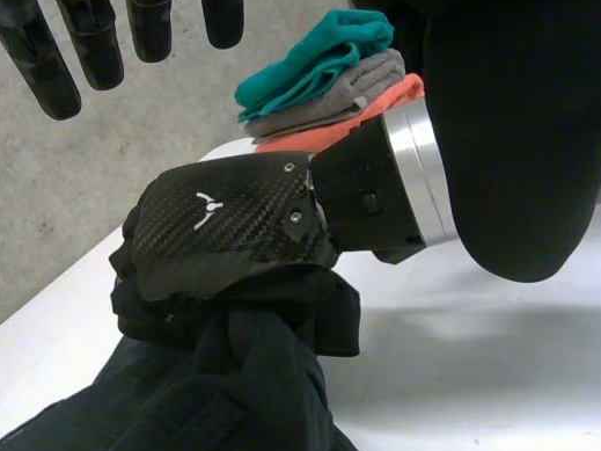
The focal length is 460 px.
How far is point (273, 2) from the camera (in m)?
1.238
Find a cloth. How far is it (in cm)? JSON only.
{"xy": [360, 84], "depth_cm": 57.6}
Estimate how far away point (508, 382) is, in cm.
24.5
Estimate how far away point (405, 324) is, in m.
0.314
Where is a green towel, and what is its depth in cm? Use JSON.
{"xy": [347, 36], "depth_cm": 54.6}
